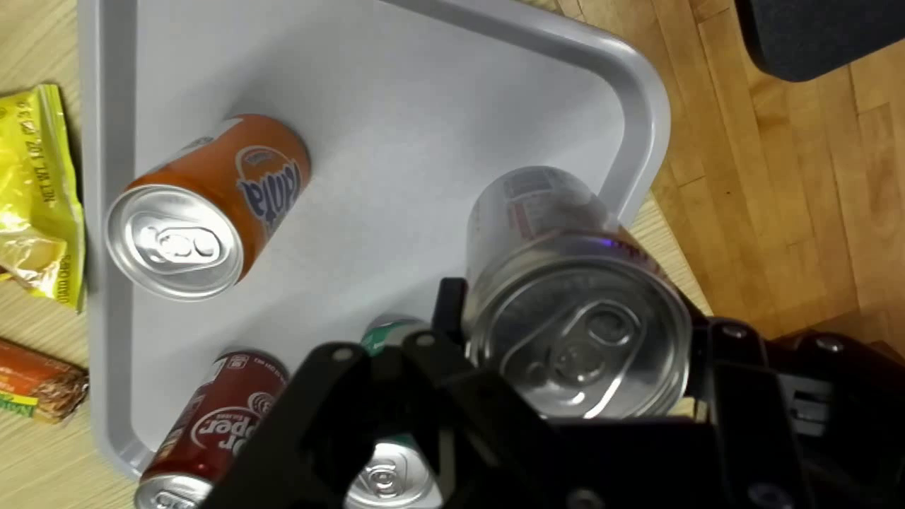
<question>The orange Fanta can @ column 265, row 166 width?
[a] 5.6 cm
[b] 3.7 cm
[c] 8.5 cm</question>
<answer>[a] 5.6 cm</answer>
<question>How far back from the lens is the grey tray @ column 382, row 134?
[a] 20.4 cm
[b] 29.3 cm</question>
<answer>[b] 29.3 cm</answer>
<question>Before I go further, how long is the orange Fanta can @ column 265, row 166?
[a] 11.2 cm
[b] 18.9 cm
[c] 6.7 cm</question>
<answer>[a] 11.2 cm</answer>
